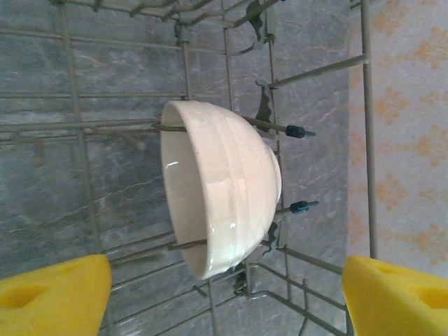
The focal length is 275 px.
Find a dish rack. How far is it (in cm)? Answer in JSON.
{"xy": [82, 146], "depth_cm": 22.4}
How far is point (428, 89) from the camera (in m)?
0.40
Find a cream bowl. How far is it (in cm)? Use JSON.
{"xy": [224, 188], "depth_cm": 13.6}
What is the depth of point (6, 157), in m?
0.20
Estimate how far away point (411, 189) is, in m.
0.42
